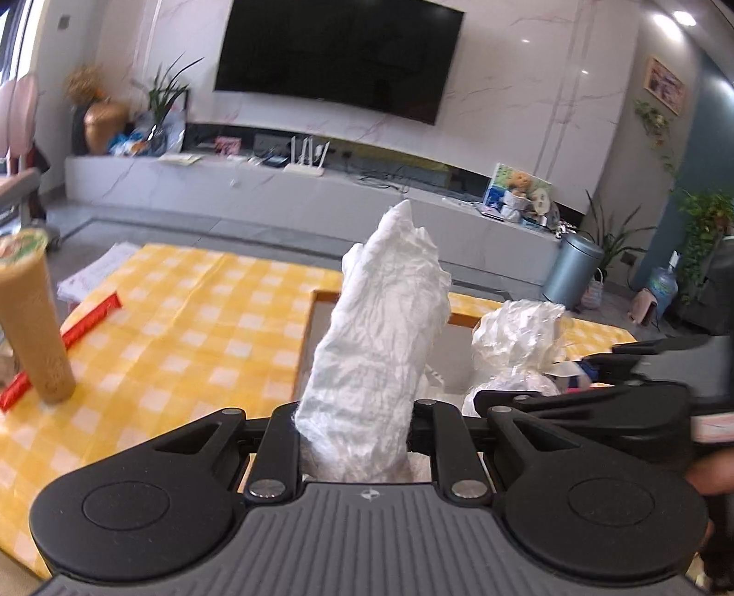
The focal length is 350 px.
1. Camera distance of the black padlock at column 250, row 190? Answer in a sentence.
I'd need a view that shows the black padlock, and this one doesn't.
2. Give a pixel on a yellow checked tablecloth, and its distance along the optical axis in centimeters.
column 183, row 330, 39.2 cm
